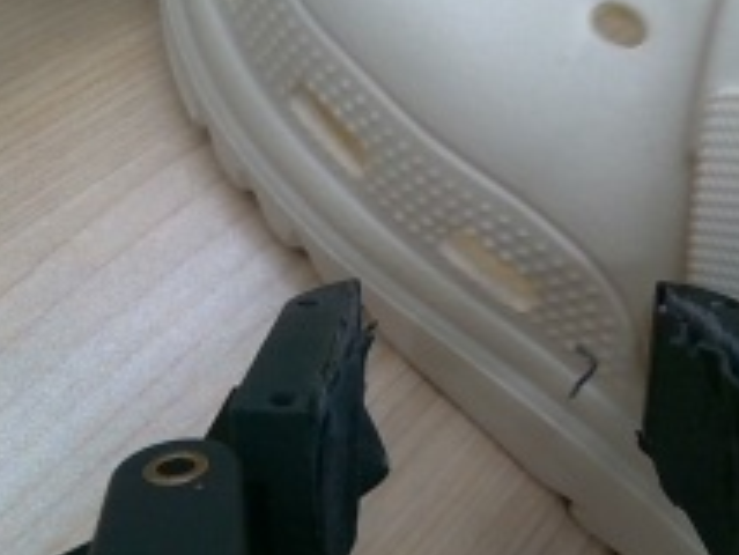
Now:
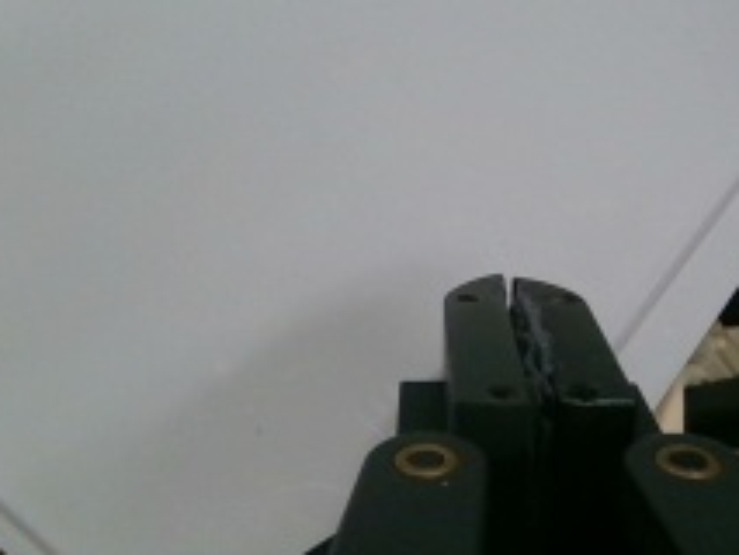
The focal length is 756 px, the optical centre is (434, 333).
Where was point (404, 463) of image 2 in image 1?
on the gripper
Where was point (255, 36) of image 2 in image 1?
out of view
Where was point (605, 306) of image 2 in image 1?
moved
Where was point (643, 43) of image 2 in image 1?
out of view
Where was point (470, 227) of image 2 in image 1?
out of view
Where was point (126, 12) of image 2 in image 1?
out of view
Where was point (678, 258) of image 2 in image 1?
moved
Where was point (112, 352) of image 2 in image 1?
out of view
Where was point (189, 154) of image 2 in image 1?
out of view
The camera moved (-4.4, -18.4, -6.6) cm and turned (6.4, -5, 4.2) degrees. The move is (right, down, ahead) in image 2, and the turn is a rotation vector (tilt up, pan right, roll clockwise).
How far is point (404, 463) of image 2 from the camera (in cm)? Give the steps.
Match in image 1: it moves with the camera, so can't triangulate
Depth ≈ 7.0 cm
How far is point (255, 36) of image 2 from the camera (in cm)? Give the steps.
Match in image 1: out of view, so can't triangulate
Depth ≈ 12.8 cm
